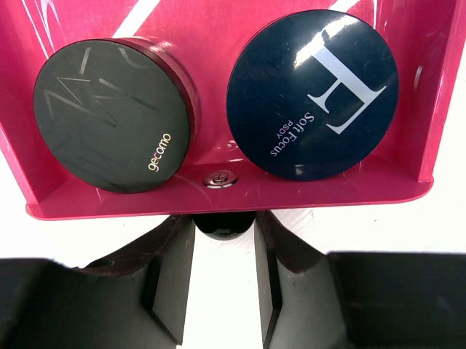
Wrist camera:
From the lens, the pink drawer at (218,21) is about 13.3 cm away.
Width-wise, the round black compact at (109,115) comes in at 6.1 cm.
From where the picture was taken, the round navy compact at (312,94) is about 10.3 cm away.
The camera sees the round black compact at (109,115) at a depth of 10.9 cm.
